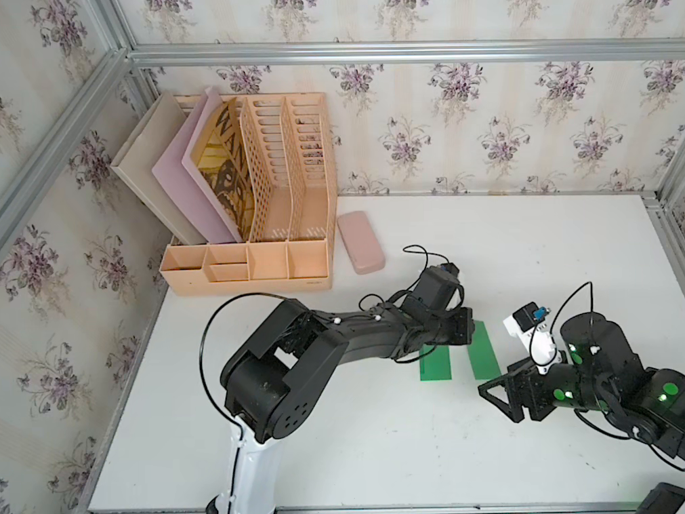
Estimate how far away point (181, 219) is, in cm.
95.7
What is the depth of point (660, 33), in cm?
96.8
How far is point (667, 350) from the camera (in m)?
0.999
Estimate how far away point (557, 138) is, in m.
1.159
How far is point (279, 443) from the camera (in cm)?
55.2
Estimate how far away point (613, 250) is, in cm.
113.5
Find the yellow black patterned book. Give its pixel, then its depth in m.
(221, 156), 1.000 m
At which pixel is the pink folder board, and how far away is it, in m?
(177, 163), 0.869 m
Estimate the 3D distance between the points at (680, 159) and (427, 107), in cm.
62.2
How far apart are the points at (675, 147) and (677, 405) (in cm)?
82.9
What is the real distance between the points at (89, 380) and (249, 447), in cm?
50.0
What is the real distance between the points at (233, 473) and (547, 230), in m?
0.832
